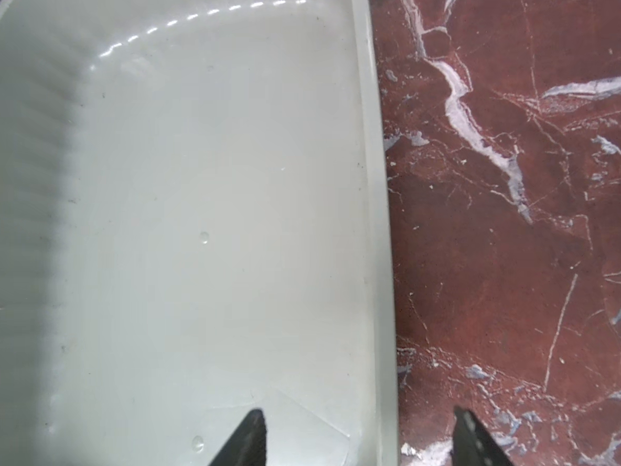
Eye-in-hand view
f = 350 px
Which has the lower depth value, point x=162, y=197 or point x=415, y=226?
Point x=415, y=226 is closer to the camera.
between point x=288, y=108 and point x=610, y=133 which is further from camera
Point x=288, y=108 is further.
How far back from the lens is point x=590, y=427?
Somewhere near 16.4 cm.
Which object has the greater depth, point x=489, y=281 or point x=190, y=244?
Point x=190, y=244 is deeper.
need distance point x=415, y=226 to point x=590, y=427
Close to 13.2 cm.
